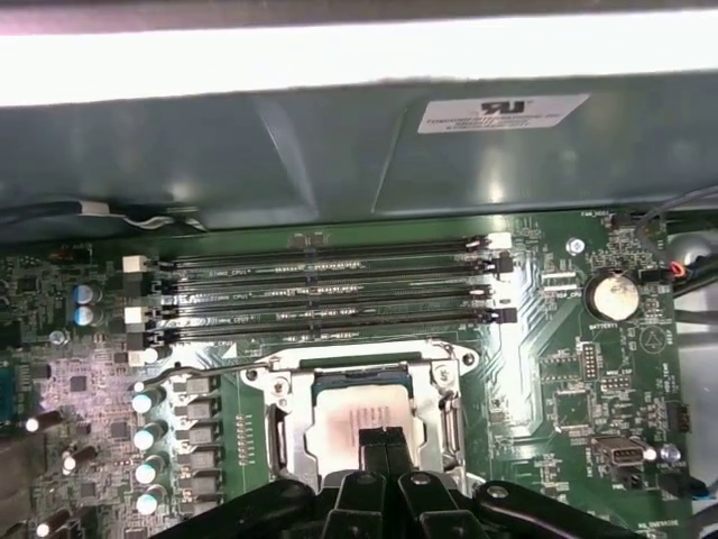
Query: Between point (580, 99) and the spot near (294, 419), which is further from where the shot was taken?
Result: spot near (294, 419)
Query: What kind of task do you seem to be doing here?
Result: Working on a computer motherboard
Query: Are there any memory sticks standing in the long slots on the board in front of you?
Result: No, the slots are empty
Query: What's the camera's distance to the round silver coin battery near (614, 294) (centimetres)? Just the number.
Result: 19.2
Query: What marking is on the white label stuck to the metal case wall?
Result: The label has a bold black logo with smaller lines of printed text beside and below it.
